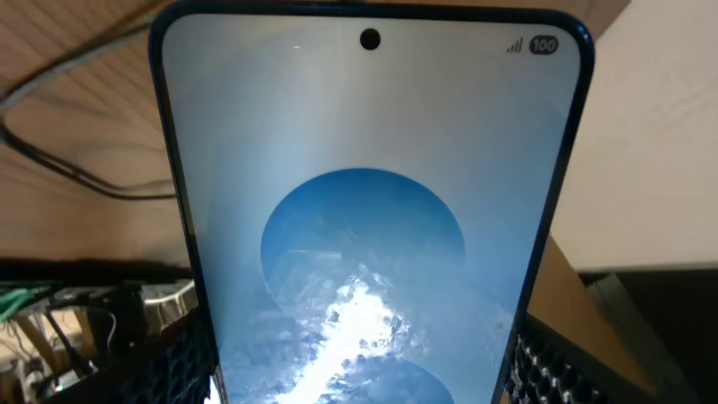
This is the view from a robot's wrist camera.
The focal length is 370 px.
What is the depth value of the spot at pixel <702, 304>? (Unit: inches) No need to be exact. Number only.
28
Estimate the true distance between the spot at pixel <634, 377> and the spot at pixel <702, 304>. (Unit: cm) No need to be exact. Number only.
25
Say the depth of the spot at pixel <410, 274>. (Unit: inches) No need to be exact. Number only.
3
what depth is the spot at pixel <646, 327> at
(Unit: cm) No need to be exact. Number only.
90
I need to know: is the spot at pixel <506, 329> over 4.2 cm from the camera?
Yes
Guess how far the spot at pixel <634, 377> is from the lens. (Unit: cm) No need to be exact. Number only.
85
